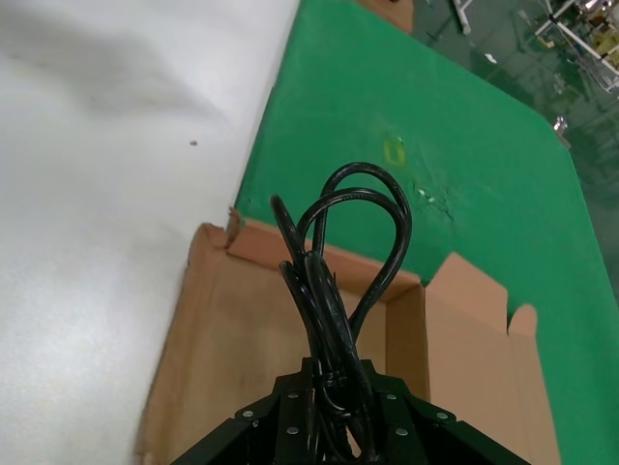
Looking at the box floor near <228, 339> and the spot at <98, 103>, the one further back is the spot at <98, 103>.
The depth of the spot at <59, 375> is 25 centimetres.
Of the spot at <399, 282> and the spot at <373, 20>, the camera is farther from the spot at <373, 20>.
The depth of the spot at <36, 408> is 24 centimetres.
The camera depth at the spot at <503, 336> is 43 centimetres.
From where the picture was taken, the spot at <453, 232> is about 49 centimetres away.
